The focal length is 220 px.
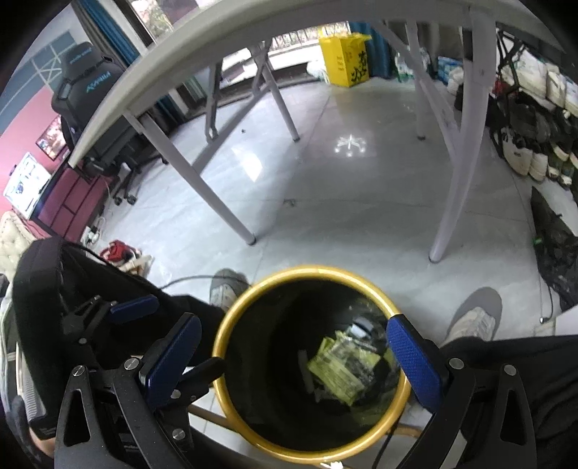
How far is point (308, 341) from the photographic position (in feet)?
1.384

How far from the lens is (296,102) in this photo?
1061 millimetres

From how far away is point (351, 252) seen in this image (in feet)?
1.727

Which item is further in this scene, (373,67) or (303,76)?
(303,76)

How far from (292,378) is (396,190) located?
541 millimetres

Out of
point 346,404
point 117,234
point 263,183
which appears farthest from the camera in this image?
point 117,234

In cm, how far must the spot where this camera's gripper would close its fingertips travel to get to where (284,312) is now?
22.9

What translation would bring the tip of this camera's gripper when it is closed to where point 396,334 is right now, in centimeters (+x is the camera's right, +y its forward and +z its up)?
(4.9, -3.3, -0.5)

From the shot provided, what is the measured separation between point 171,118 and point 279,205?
1.946 m

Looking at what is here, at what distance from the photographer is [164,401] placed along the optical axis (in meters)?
0.061

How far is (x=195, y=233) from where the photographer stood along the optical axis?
769 millimetres

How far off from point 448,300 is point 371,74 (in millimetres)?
1326

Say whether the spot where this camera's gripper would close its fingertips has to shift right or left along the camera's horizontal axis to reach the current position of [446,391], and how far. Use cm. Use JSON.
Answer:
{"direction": "right", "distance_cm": 5.1}

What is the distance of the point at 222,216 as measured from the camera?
0.525m

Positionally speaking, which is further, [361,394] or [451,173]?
[451,173]

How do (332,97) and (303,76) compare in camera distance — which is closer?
(332,97)

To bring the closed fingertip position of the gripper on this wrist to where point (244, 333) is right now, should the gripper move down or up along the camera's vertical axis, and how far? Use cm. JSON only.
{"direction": "down", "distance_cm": 8.1}

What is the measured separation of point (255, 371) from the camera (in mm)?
318

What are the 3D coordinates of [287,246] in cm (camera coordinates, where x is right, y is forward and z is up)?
(-2.1, 60.0, 1.1)

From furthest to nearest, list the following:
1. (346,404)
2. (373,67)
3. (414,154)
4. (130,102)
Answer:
(373,67) → (414,154) → (346,404) → (130,102)

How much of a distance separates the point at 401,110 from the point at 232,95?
4.959ft

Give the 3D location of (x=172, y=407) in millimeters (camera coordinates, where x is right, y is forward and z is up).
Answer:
(-68, 87, -88)

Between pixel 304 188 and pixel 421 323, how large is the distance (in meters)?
0.511

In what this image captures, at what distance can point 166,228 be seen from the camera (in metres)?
0.874

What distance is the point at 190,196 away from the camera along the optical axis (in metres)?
0.922

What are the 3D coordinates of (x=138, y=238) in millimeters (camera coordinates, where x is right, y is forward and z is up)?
(-807, 949, 61)

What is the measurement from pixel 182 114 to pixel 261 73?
1.796 m
